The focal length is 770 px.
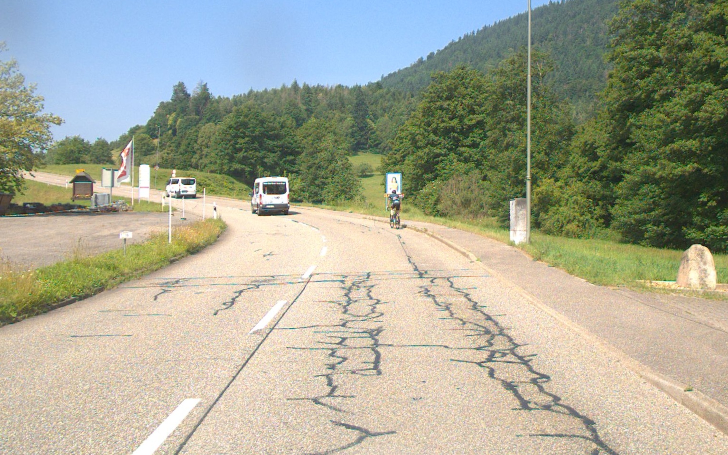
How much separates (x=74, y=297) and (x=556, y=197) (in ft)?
179

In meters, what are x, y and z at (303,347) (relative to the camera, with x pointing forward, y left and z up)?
(7.94, 0.62, -1.17)

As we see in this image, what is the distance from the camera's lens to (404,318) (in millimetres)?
9649

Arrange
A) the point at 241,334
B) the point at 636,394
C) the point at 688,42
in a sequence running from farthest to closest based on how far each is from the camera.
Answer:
the point at 688,42 → the point at 241,334 → the point at 636,394

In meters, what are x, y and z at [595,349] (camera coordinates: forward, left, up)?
(7.47, -2.27, -1.14)

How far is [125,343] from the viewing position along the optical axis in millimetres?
8663

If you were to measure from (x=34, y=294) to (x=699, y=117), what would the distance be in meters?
37.9

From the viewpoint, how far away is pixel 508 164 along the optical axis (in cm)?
7336

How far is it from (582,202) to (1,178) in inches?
1684

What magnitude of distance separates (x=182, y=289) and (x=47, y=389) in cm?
744

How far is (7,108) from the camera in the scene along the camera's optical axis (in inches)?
1913

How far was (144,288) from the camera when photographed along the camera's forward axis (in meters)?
14.6

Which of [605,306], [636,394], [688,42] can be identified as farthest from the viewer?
[688,42]

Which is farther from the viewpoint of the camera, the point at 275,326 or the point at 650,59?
the point at 650,59

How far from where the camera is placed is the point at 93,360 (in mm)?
7756

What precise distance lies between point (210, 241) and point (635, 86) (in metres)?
37.8

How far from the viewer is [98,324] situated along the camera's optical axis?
1016cm

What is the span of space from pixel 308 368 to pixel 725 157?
42.0 metres

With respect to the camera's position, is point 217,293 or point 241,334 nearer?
point 241,334

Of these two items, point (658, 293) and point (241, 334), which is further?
point (658, 293)

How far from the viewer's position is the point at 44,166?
179 feet

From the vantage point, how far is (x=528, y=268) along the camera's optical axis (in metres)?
15.2

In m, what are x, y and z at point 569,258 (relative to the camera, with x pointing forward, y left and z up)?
(15.61, -4.22, -0.61)
